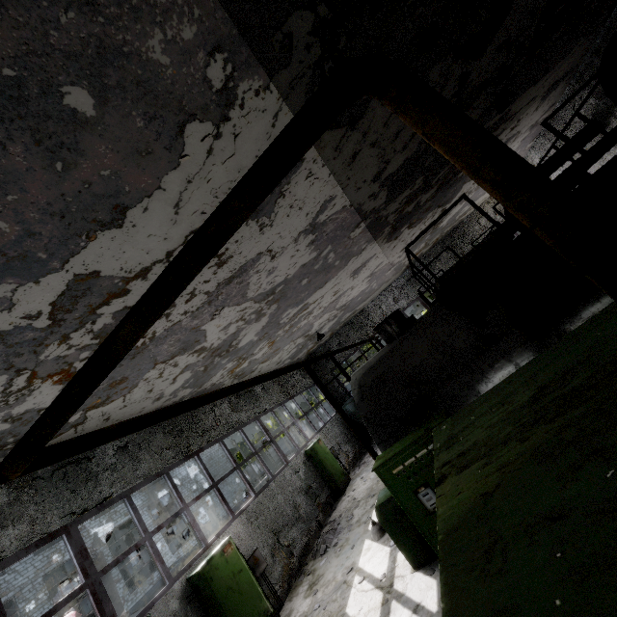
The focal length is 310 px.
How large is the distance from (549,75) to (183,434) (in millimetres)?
16366

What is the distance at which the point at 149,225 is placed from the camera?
422cm

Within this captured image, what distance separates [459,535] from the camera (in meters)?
1.07

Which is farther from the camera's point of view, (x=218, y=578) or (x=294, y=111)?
(x=218, y=578)

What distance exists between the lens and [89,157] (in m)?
3.09

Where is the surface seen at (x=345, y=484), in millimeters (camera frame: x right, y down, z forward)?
(1761, 8350, 14641)

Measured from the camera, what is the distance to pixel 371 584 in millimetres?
6820

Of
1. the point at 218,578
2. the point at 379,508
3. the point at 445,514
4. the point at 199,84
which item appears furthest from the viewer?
the point at 218,578

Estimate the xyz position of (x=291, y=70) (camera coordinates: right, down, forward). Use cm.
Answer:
(-21, -291, 378)

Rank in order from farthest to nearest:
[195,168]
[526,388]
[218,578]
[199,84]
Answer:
[218,578], [195,168], [199,84], [526,388]

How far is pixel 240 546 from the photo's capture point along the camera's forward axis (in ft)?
30.2

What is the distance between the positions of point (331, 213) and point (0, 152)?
19.0ft

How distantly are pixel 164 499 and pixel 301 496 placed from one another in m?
30.5

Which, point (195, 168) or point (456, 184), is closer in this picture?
point (195, 168)

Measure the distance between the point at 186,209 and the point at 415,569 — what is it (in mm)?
7933

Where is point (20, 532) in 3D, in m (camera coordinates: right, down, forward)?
(-5.67, 4.41, 6.07)

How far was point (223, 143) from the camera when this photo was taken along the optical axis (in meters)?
3.95

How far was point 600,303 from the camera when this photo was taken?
421 cm

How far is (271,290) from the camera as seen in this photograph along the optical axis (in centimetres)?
868

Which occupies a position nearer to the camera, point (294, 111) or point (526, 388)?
point (526, 388)

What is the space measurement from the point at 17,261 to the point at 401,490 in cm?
560

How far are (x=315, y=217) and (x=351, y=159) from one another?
144 centimetres

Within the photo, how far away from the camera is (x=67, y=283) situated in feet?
13.5
